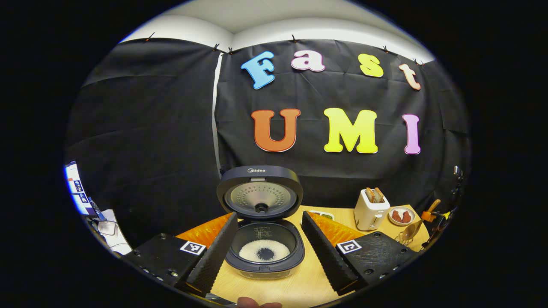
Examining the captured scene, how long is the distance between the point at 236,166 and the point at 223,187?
2.296ft

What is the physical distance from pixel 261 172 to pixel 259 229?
10.89 inches

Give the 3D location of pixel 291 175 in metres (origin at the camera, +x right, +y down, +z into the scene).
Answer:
(0.041, 0.050, 0.289)

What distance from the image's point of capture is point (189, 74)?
65.4cm

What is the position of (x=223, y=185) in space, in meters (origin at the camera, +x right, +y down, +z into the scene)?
(-0.114, 0.080, 0.296)

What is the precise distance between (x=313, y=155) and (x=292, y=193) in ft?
1.660

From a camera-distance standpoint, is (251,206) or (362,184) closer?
(251,206)

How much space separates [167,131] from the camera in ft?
2.038

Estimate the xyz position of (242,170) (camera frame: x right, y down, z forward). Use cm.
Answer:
(-6.3, 3.7, 28.1)

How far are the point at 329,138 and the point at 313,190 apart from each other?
1.193ft

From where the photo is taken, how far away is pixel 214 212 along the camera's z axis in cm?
95.0

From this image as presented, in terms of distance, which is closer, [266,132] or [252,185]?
[252,185]

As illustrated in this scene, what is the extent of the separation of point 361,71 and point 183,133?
4.149 feet

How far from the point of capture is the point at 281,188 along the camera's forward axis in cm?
32.2

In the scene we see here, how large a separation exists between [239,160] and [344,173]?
70.5 cm

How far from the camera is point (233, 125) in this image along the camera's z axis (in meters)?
0.929

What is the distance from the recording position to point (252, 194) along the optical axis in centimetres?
34.5

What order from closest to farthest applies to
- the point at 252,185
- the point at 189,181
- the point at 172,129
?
the point at 252,185
the point at 172,129
the point at 189,181

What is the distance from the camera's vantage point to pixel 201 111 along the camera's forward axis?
0.820m

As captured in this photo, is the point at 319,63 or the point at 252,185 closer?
the point at 252,185

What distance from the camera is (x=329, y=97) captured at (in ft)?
2.329

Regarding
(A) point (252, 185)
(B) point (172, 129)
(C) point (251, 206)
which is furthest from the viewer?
(B) point (172, 129)

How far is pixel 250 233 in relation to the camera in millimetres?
386
